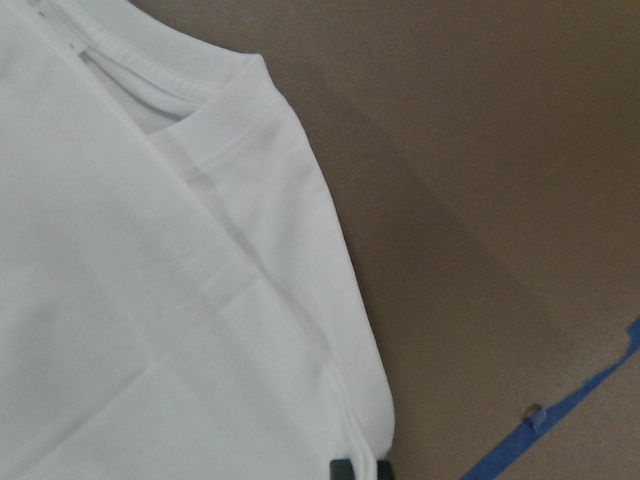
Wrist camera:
The distance between the lens and the point at (617, 181) is 20.8 centimeters.
The point at (556, 111) has a depth from the camera of 21.0 centimeters.
The camera depth at the point at (50, 24) is 21.1 centimeters.
In camera coordinates, the point at (401, 283) has a depth of 20.7 centimeters.
distance from the point at (433, 339) to the point at (507, 218) is roughly 6.4 centimeters
In camera coordinates, the point at (433, 339) has a depth of 20.6 centimeters.
From the point at (556, 111) to the point at (237, 325) it is 17.1 centimeters.
